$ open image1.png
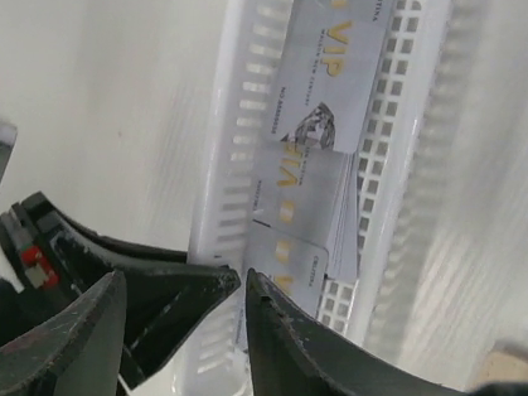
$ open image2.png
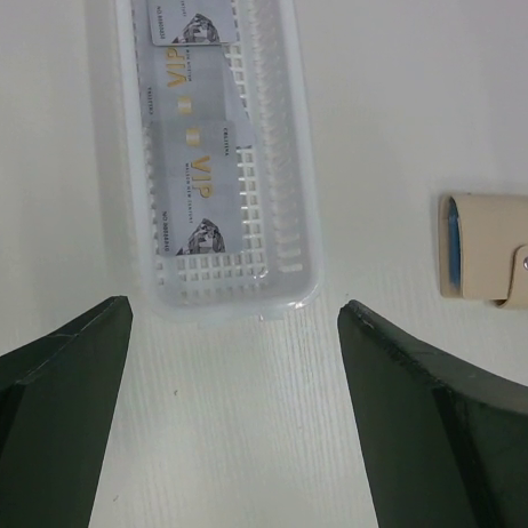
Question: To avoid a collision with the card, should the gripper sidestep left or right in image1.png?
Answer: left

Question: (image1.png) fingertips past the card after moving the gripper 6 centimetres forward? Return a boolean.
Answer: False

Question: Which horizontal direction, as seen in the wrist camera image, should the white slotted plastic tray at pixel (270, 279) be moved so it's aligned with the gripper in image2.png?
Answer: left

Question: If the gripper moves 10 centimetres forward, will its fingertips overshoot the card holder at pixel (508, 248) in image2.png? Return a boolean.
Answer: False

